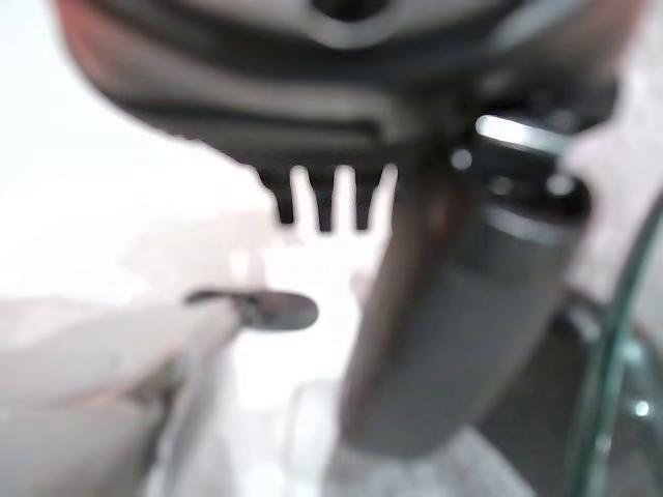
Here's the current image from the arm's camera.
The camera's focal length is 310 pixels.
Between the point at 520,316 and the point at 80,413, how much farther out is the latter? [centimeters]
2.1

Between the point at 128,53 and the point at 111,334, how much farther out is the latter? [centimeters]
6.7

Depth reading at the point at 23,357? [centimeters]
9.9

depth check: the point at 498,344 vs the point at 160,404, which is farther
point at 160,404

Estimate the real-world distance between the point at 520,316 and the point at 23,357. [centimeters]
14.3

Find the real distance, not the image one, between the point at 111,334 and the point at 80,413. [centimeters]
3.6

